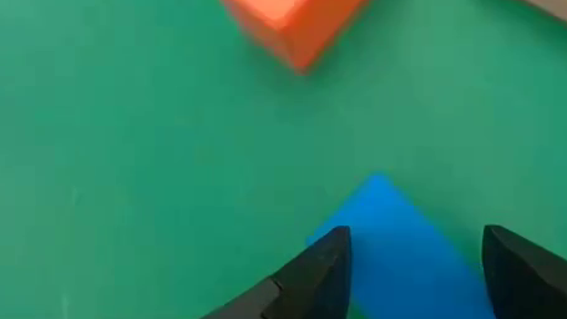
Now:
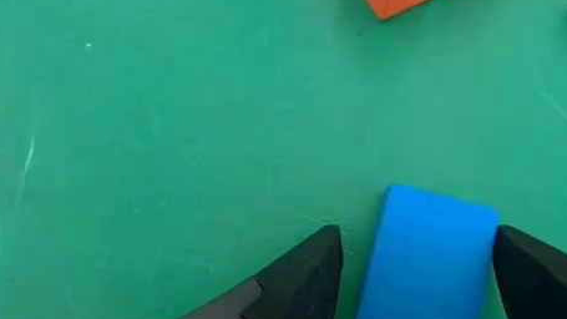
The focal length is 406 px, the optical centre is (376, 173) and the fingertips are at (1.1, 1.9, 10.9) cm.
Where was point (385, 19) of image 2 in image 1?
[304, 67]
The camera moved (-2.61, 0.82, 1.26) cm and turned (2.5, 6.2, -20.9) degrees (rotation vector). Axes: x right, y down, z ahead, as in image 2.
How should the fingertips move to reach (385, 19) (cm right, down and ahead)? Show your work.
Same point in image 1: (304, 67)
Lens distortion: small
Corrected for the turn = (304, 67) rotated by (-2.5, -6.2, 20.9) degrees = (300, 57)
Shift in x = 300 - 385 = -85 px
Pixels from centre = 300 - 376 = -76 px
Depth = (focal length * move right - pixels from centre * move ahead) / shift = (406 * (-2.61) - (-76) * 1.26) / (-85) = (-1059.66 - (-95.76)) / (-85) = -963.9 / (-85) = 11.3 cm
Right of the camera = (x - centre x) * depth / focal length = (385 - 376) * 11.3 / 406 = 0.3 cm
Down from the camera = (y - centre y) * depth / focal length = (19 - 173) * 11.3 / 406 = -4.3 cm
Offset = (right, down, depth) - fingertips = (0.3, -4.3, 11.3) - (1.1, 1.9, 10.9) = (-0.8, -6.2, 0.4) cm
Is that point where the fingertips would close? no
